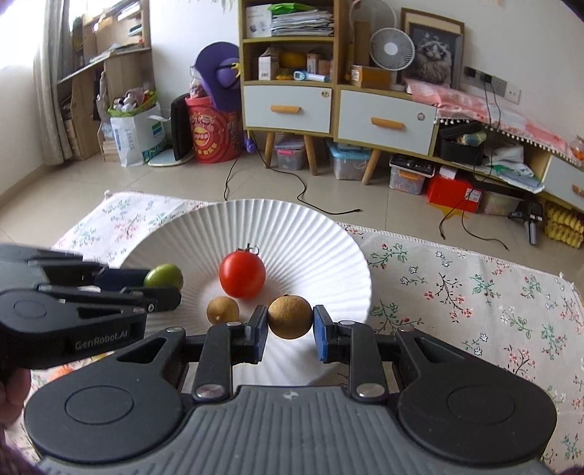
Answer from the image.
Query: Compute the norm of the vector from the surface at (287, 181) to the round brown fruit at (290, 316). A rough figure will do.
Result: ~103 cm.
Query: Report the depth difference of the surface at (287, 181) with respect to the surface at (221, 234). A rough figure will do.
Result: ~84 cm.
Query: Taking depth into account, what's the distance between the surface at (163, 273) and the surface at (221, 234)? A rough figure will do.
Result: ~9 cm.
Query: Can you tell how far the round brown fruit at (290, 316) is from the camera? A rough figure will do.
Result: ~13 cm.
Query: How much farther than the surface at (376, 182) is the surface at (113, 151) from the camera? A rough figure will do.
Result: ~27 cm.
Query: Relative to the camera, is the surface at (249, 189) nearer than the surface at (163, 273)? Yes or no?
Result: No.
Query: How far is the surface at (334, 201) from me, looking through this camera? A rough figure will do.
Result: ~100 cm.
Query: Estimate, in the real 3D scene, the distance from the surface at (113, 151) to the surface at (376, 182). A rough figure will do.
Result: ~155 cm.
